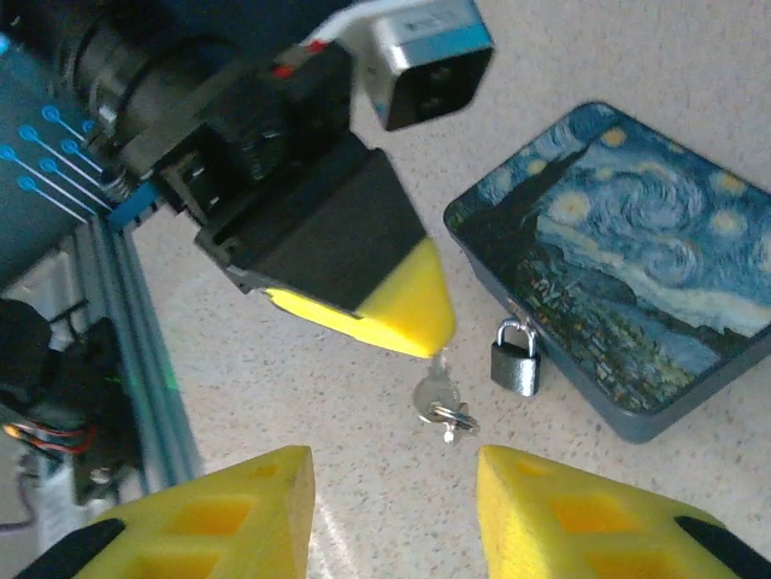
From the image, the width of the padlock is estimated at 3.1 centimeters.
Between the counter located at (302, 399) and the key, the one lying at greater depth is the counter.
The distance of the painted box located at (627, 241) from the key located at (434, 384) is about 15.1 centimeters.
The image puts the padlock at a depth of 29.1 centimeters.
